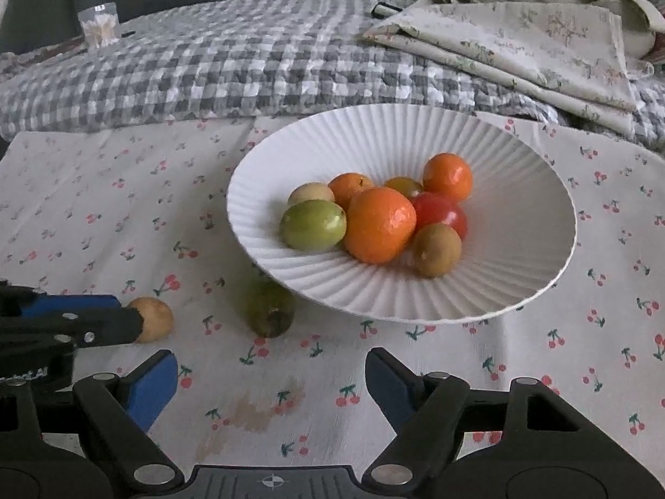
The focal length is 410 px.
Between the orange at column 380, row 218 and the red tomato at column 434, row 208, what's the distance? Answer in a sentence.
It comes to 0.039 metres.
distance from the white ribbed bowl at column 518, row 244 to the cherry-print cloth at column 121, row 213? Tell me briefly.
Best guess: 0.298 metres.
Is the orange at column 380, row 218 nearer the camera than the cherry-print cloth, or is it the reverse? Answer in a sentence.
That's the orange.
